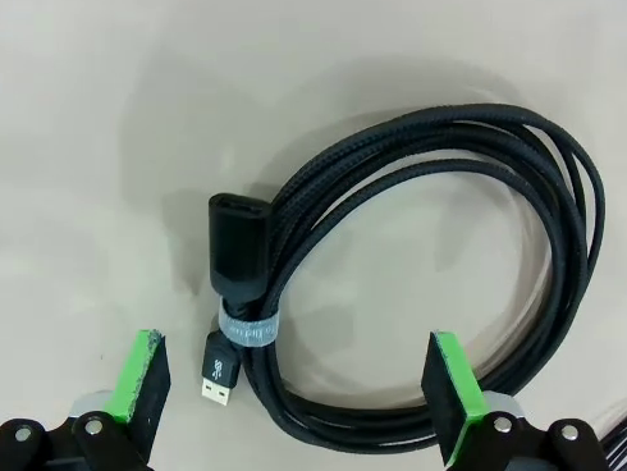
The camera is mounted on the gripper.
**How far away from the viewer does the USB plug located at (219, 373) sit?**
0.169 metres or so.

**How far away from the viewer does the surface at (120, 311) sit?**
0.162 metres or so.

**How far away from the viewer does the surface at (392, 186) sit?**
0.148 metres or so.

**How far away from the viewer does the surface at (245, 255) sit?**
0.132 metres or so.

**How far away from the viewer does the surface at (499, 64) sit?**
0.140 metres or so.

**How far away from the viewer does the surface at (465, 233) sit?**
0.166 metres or so.

